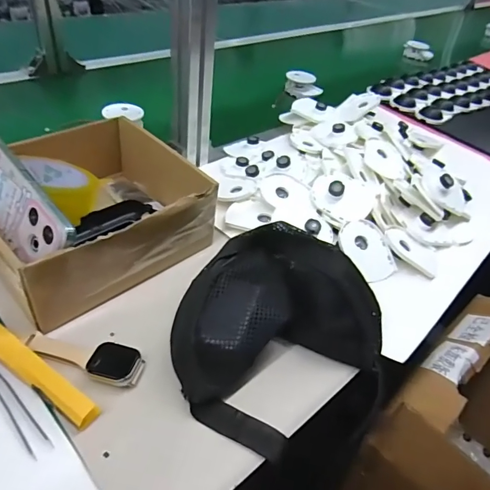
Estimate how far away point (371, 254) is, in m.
0.48
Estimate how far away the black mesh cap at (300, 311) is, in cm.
35.5
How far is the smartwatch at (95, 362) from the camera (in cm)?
35.6
